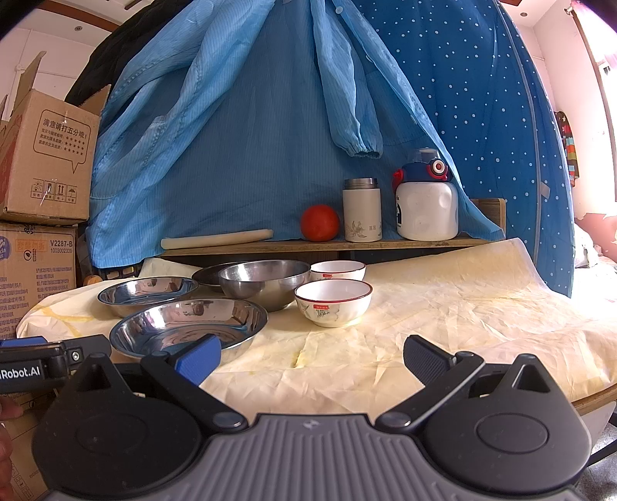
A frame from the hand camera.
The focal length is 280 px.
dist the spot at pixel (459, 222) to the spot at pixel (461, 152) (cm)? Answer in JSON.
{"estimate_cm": 17.9}
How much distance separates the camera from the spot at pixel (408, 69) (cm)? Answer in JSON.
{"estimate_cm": 45.6}
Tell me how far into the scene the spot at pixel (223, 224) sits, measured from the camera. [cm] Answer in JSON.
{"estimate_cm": 57.6}
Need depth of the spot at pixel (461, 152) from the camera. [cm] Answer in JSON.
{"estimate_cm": 49.9}
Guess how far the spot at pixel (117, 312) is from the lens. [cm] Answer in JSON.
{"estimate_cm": 31.6}
